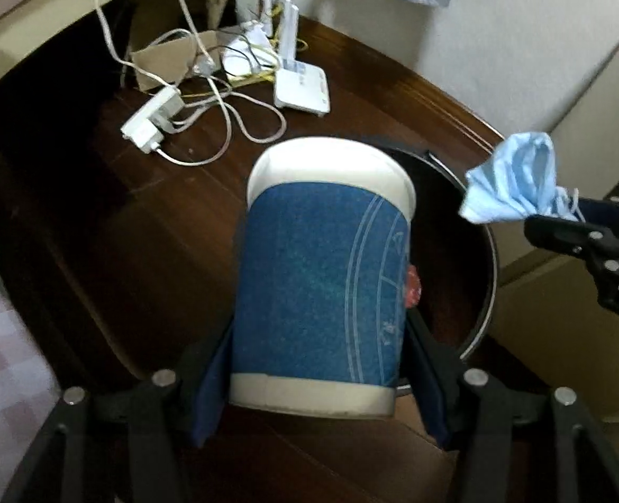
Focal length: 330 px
I need the actual distance from the surface at (311, 299) to the surface at (337, 97), not the on-screen one. Use cm. Looks like 66.3 centimeters.
How do the surface at (161, 305) and the surface at (564, 197) compare, which is closer to the camera? The surface at (564, 197) is nearer.
If you stretched a string from the surface at (161, 305) straight to the surface at (126, 140), how long would it be (cm)? That's roughly 35.3 centimeters.
What depth does the camera see the surface at (171, 253) at (cm)? 49.1 centimeters or so.
Which one is more distant from the lens: the surface at (126, 140) or the surface at (311, 299)? Looks like the surface at (126, 140).
Find out if the surface at (569, 287) is farther than 10 centimeters from the camera
Reply YES or NO. YES.
Say how far the surface at (171, 253) is from the surface at (564, 197). Use cm. Somewhere around 51.0 centimeters.
At what distance from the camera does the surface at (337, 97) appear (cm)? Approximately 64.7 centimeters.
